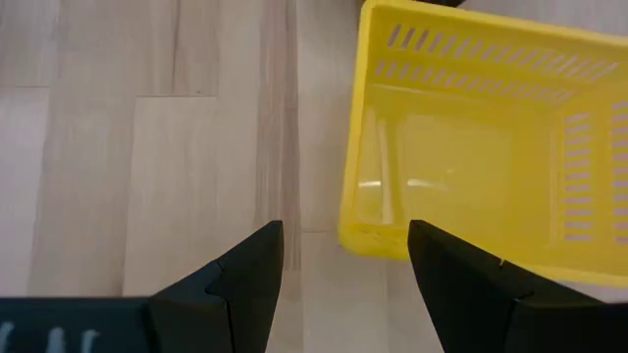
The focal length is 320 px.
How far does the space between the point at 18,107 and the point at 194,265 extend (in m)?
0.133

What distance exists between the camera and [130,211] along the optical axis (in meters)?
0.170

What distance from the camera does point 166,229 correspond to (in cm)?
17.0

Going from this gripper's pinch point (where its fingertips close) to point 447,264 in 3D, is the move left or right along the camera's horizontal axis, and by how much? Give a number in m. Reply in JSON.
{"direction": "right", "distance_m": 0.023}

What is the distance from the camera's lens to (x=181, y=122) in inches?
7.13

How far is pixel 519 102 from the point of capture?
188 mm

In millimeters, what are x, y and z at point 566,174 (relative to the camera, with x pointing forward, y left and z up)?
(185, -147, 2)

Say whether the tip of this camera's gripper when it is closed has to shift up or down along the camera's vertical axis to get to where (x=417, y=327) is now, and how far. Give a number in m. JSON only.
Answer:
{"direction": "down", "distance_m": 0.063}

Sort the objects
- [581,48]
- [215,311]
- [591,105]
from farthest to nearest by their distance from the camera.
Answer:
[591,105] → [581,48] → [215,311]

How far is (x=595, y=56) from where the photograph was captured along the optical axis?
148 millimetres

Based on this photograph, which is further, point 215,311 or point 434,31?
point 434,31

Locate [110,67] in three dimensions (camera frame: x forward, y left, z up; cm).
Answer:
(18.3, 12.0, 6.5)

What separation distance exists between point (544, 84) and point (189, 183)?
0.659 ft

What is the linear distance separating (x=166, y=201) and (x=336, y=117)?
10.7 centimetres

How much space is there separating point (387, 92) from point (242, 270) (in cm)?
15.2

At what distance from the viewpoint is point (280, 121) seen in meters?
0.187

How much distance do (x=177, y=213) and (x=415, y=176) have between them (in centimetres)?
13.6

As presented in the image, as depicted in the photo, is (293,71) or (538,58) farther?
(293,71)

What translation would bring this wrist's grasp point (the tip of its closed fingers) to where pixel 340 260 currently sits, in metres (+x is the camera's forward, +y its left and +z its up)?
(0.066, -0.003, -0.027)

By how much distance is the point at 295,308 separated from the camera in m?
0.168

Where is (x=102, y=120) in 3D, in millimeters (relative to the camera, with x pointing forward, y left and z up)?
(177, 121, 33)

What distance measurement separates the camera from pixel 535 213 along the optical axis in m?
0.188

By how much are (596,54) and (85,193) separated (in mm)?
265

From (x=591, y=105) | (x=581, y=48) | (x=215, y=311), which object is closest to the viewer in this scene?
(x=215, y=311)

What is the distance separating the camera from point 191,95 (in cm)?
18.5

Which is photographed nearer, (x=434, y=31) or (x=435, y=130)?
(x=434, y=31)

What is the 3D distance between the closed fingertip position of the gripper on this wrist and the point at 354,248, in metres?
0.015
